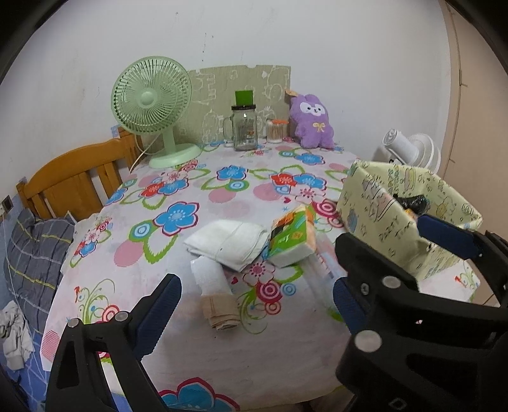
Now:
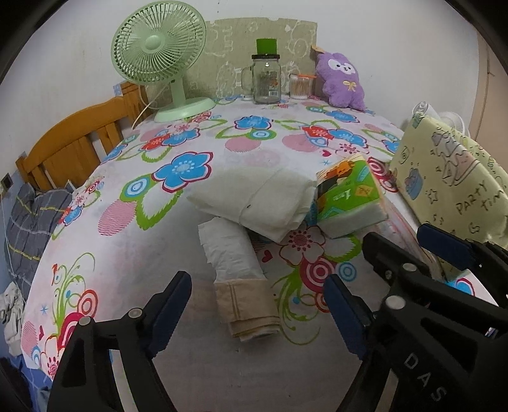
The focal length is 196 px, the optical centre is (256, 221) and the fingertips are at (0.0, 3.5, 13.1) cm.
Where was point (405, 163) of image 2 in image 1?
[346, 204]
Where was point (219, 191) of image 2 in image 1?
[202, 238]
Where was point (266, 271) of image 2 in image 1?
[234, 290]
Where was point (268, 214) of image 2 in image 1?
[233, 253]
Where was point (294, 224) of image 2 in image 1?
[249, 260]
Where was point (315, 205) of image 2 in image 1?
[268, 245]
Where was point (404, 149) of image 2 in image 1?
[345, 193]
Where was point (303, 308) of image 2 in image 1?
[256, 312]
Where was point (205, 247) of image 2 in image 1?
[195, 274]
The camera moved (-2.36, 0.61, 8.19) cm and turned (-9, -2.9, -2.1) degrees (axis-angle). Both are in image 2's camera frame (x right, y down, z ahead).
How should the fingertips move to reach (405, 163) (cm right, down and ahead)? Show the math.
Same point in image 1: (346, 204)
Lens distortion: too large to triangulate
Depth by eye ≈ 16.7 cm
Right of the camera ≈ 17.0 cm
Down from the camera ≈ -6.6 cm
Offset = (right, down, depth) − fingertips = (17.0, -6.6, 16.7) − (0.0, 3.5, 13.1) = (17.0, -10.1, 3.6) cm
If I closed now, would that point be between the fingertips? no
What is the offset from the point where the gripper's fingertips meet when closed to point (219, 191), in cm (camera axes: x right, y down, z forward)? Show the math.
Same point in image 1: (202, 238)
Lens distortion: too large to triangulate
Depth by eye ≈ 14.9 cm
Right of the camera = (x − centre x) × depth ÷ focal length = (219 − 256) × 14.9 ÷ 196 = -2.8 cm
Down from the camera = (y − centre y) × depth ÷ focal length = (191 − 221) × 14.9 ÷ 196 = -2.3 cm
Offset = (right, down, depth) − fingertips = (-2.8, -2.3, 14.9) − (0.0, 3.5, 13.1) = (-2.8, -5.8, 1.8) cm
If I closed now, would that point be between the fingertips? no
